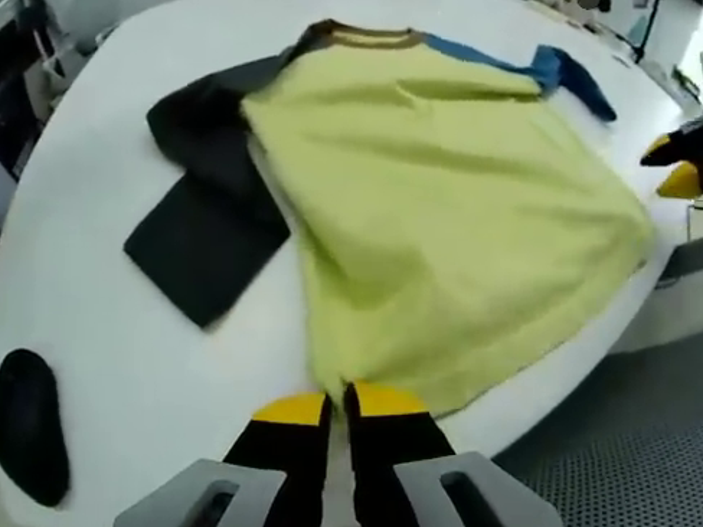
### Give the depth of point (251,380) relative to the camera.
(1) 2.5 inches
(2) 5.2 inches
(2)

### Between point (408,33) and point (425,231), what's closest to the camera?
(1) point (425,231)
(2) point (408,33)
(1)

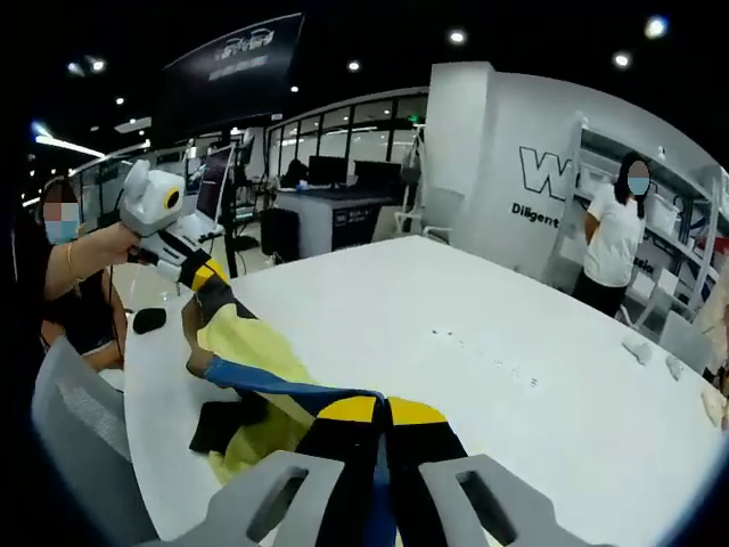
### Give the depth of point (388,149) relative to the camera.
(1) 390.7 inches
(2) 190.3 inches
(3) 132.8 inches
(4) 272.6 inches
(3)

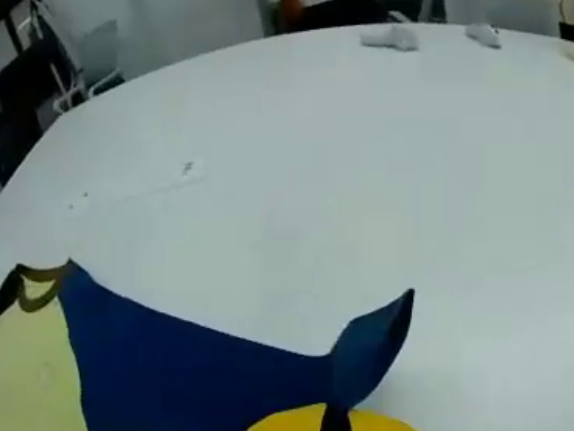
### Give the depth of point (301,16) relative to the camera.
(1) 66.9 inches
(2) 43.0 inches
(2)

